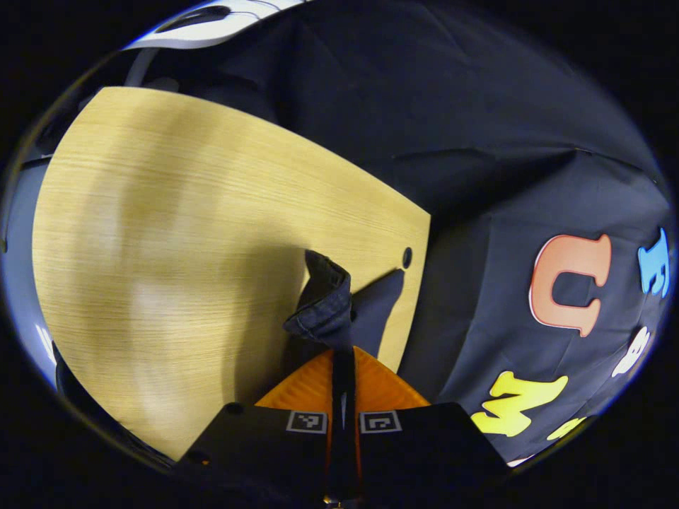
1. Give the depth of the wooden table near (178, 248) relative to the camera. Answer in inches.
Its depth is about 6.5 inches.
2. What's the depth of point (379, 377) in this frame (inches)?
It's about 3.9 inches away.
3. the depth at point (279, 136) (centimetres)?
22.3 centimetres or so.
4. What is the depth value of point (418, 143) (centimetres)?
I'd say 62.0 centimetres.
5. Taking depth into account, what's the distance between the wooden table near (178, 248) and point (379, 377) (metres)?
Around 0.193 metres.
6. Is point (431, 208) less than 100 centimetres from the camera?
Yes.
